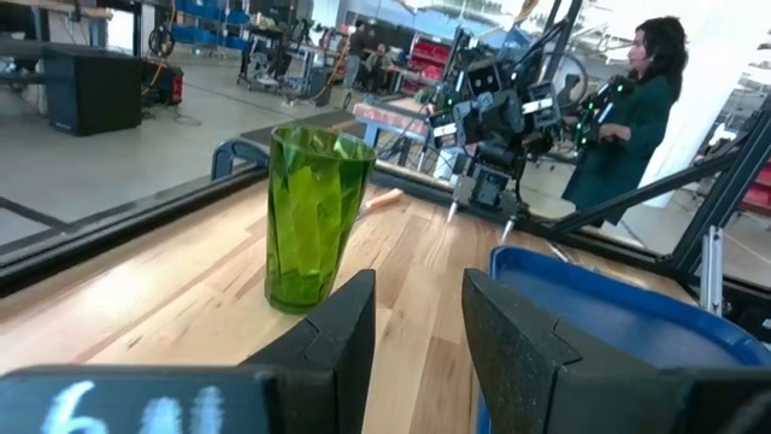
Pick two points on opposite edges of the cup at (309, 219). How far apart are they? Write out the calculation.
True span ≈ 7.1 cm
Endpoints: (268, 217), (353, 222)
Span in the image = √((353 - 268)² + (222 - 217)²) = 85 px
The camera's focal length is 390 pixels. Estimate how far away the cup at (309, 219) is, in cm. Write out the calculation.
Distance from the camera = focal length × true span / span in the image = 390 × 7.1 / 85 = 32.6 cm
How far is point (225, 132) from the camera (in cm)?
397.8
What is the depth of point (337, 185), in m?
0.31
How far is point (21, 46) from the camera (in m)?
2.71
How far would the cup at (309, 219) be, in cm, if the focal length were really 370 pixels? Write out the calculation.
Distance from the camera = focal length × true span / span in the image = 370 × 7.1 / 85 = 30.9 cm
